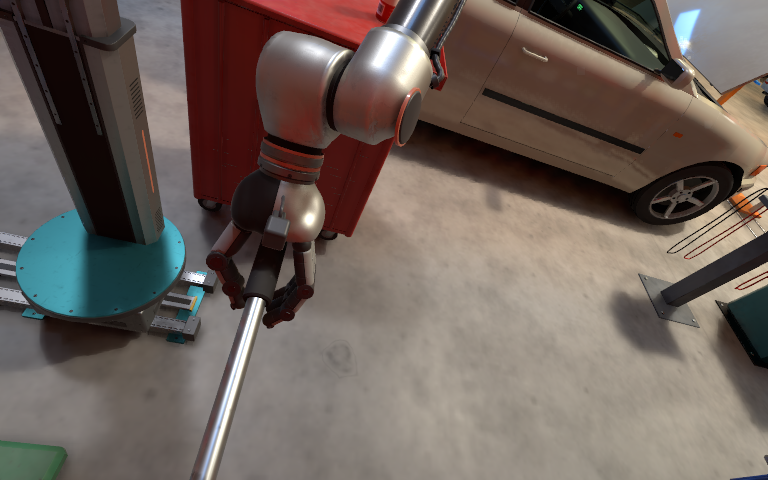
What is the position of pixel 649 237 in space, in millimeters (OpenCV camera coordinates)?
(2083, -20, 2901)

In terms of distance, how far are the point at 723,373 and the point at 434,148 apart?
2255mm

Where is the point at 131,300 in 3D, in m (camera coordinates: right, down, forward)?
(-0.759, 0.182, 1.111)

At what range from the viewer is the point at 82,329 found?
1241 mm

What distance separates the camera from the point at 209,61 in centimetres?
111.4

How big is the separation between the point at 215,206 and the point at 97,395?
2.708ft

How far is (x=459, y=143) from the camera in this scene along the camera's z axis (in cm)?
279.2

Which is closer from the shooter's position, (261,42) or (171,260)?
(261,42)

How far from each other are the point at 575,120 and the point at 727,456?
6.413 feet

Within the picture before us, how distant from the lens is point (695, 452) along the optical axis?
179.0 cm

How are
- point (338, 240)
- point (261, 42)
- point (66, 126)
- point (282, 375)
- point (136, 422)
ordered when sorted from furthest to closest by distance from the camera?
point (338, 240) > point (282, 375) > point (136, 422) > point (261, 42) > point (66, 126)

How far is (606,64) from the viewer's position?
6.830ft

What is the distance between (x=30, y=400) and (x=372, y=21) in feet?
5.057

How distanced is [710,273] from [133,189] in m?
2.930

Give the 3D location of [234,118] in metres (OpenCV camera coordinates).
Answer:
(-0.510, -0.414, 1.260)

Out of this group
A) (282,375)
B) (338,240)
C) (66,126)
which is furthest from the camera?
(338,240)

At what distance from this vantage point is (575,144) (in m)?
2.449

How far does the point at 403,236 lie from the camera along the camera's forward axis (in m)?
2.006

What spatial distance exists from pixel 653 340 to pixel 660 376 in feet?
0.771

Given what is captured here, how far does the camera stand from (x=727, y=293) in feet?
9.140

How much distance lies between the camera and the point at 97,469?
1.048 metres

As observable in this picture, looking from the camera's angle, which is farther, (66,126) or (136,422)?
(136,422)

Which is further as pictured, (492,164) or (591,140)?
(492,164)
